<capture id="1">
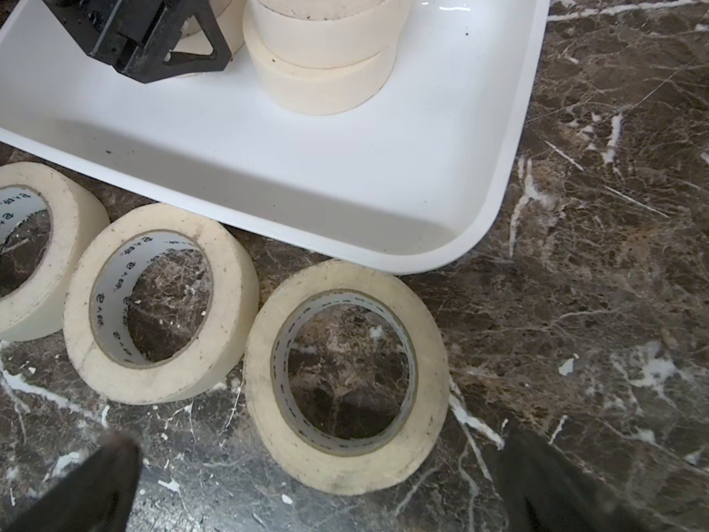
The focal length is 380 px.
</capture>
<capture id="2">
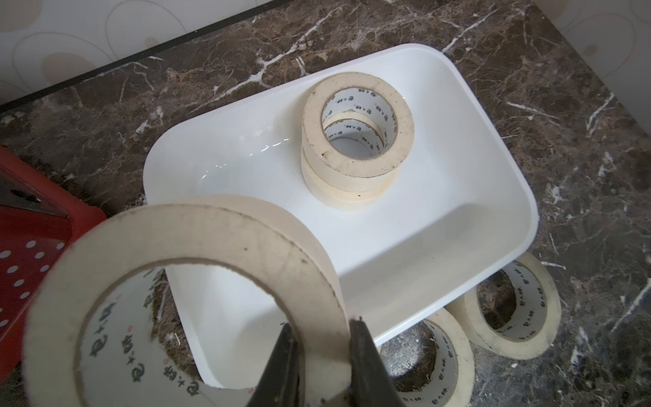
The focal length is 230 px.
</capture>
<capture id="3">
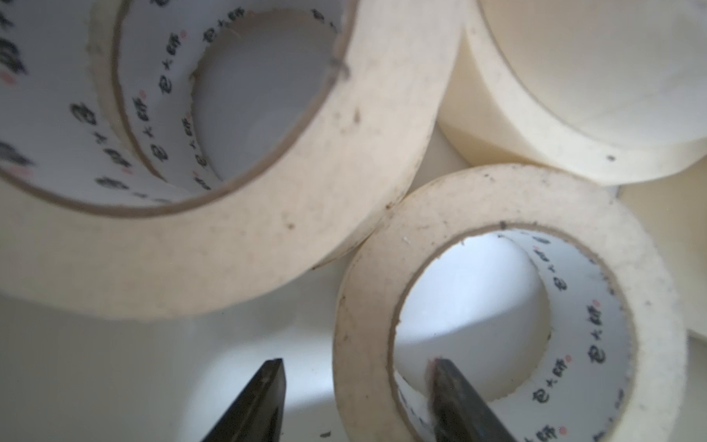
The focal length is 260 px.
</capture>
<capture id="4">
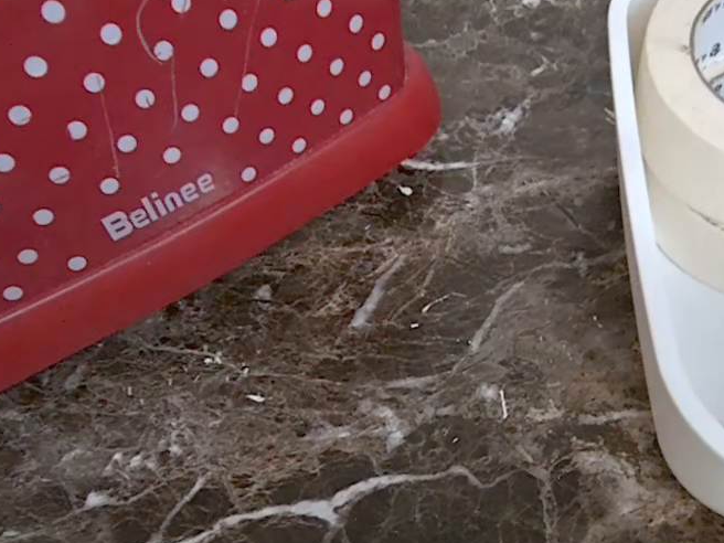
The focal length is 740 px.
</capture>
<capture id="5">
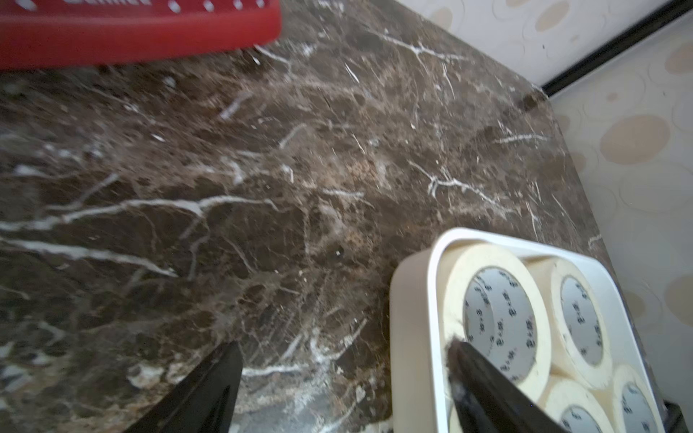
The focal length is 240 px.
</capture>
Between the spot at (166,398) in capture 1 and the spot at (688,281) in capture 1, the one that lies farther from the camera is the spot at (688,281) in capture 1.
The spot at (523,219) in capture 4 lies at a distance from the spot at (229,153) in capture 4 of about 134mm.
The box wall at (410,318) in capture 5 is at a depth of 190mm.
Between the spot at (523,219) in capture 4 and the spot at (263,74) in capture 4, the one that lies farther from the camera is the spot at (523,219) in capture 4.
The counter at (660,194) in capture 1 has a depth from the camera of 263mm.
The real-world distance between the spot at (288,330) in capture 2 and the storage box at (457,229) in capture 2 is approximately 282mm.
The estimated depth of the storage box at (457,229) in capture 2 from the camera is 296mm.
